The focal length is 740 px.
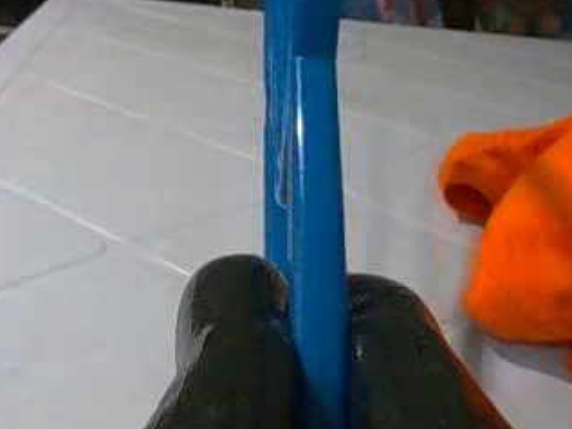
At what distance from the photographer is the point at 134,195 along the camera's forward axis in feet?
1.097

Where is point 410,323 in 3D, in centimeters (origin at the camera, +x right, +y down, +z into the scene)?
(1.3, 1.1, 7.6)

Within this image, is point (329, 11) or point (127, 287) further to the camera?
point (127, 287)

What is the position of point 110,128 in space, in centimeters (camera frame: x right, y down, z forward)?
(-9.7, -4.7, 40.7)

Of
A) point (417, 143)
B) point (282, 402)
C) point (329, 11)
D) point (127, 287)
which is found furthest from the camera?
point (417, 143)

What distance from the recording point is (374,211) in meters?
0.345

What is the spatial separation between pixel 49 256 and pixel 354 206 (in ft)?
0.473

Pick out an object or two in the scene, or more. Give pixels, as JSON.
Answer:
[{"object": "blue hanger", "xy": [305, 98]}]

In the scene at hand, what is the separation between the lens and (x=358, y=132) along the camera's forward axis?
444 mm

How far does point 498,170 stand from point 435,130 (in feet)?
0.517

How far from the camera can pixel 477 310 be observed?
0.808 feet

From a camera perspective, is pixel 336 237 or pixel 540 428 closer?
pixel 336 237

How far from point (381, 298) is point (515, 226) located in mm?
172

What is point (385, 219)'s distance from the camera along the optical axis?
340 mm

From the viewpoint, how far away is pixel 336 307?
0.255 feet

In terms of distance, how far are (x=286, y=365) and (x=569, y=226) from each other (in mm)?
175

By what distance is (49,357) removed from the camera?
224 millimetres

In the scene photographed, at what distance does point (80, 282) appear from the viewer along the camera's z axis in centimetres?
26.4
